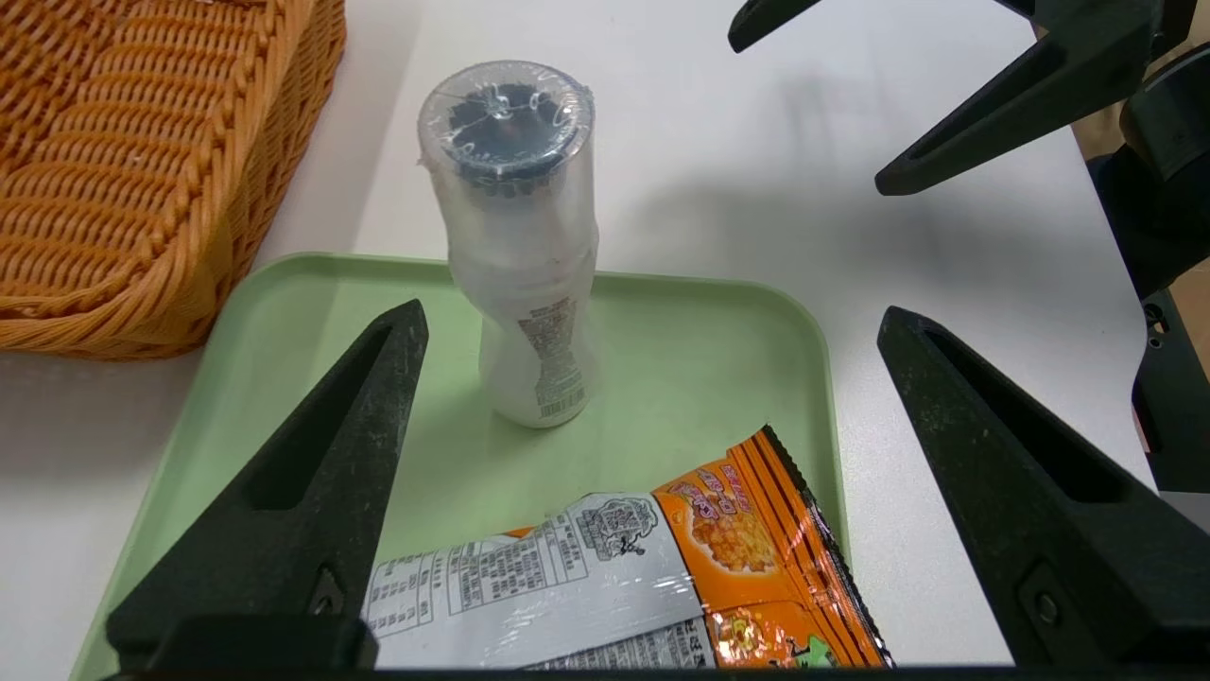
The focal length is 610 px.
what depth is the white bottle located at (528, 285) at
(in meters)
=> Close to 0.159 meters.
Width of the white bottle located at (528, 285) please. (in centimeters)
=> The white bottle located at (528, 285): about 4.0 centimeters.
